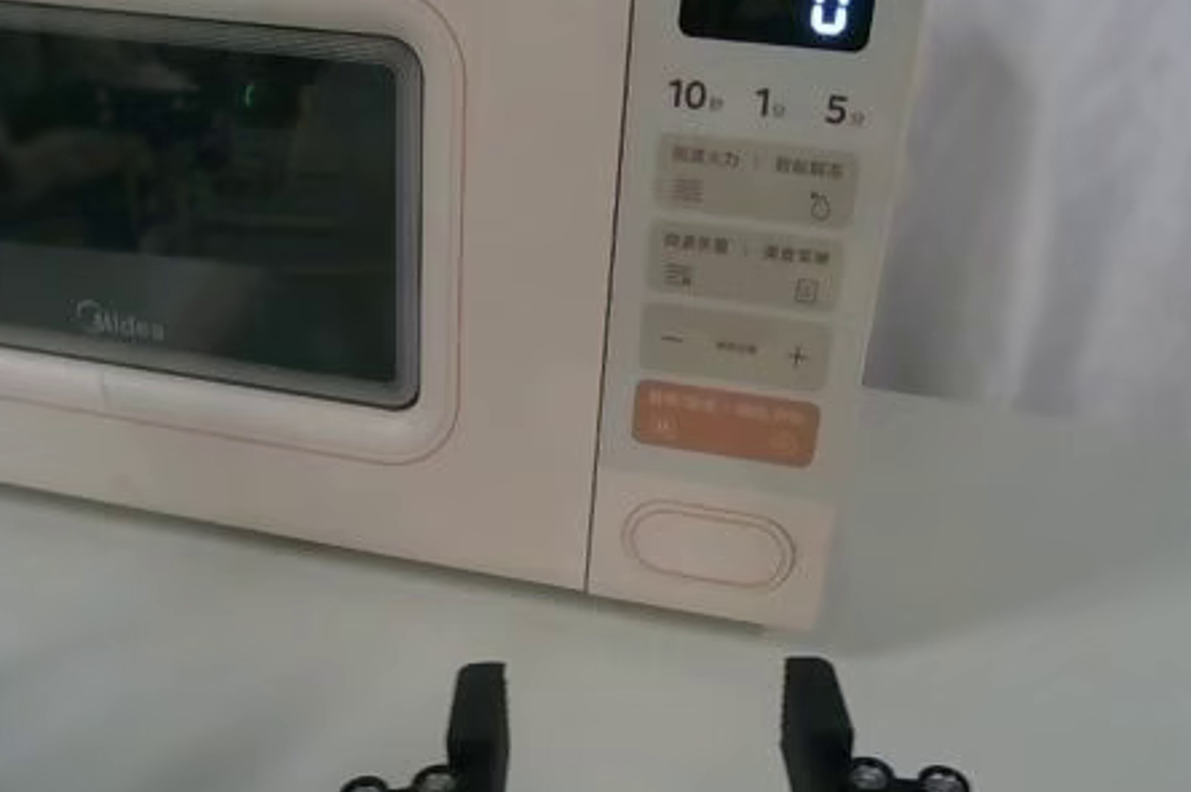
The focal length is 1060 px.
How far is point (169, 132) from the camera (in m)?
0.344
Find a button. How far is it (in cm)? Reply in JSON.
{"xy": [707, 544], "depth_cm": 35.4}
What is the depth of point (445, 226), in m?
0.333
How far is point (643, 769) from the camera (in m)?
0.317
